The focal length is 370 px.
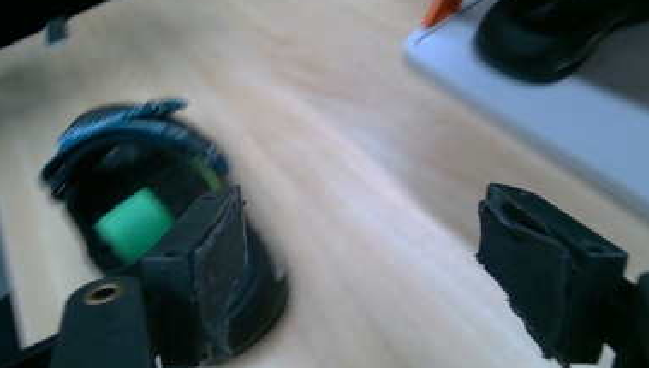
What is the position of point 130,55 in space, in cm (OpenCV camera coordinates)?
(-18.1, -12.0, 34.9)

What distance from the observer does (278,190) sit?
9.52 inches

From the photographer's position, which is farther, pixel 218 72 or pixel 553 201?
pixel 218 72

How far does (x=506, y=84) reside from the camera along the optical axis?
25.4cm

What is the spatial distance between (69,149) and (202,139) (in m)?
0.06

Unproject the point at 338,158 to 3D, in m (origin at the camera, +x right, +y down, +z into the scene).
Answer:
(0.009, -0.017, 0.250)

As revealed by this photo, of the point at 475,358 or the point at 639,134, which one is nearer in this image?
the point at 475,358

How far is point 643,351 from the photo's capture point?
2.33 inches

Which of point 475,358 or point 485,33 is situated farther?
point 485,33

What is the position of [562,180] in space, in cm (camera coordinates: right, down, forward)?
(14.2, -0.2, 21.8)

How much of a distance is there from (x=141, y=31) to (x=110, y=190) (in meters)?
0.24

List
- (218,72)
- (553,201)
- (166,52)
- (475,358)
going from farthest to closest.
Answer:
1. (166,52)
2. (218,72)
3. (553,201)
4. (475,358)

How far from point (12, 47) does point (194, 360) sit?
467 millimetres

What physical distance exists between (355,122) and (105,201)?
162 millimetres

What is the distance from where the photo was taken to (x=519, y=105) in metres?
0.24

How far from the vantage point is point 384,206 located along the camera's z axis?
0.23 metres

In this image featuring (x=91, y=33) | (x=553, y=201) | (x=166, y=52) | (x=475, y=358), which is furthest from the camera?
(x=91, y=33)

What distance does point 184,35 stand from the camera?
0.35 meters

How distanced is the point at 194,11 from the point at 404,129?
0.26 metres

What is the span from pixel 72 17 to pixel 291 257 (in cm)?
38.9

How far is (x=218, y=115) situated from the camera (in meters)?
0.29

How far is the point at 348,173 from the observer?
0.24 meters

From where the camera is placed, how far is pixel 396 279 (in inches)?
7.87
